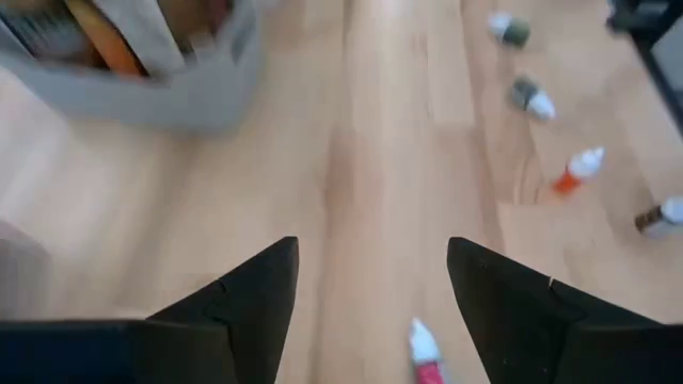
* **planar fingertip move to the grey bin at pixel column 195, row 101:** 124 mm left and 33 mm up.
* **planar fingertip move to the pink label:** 41 mm right and 115 mm down.
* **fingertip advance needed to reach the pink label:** 64 mm.
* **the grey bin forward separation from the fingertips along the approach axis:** 174 mm.
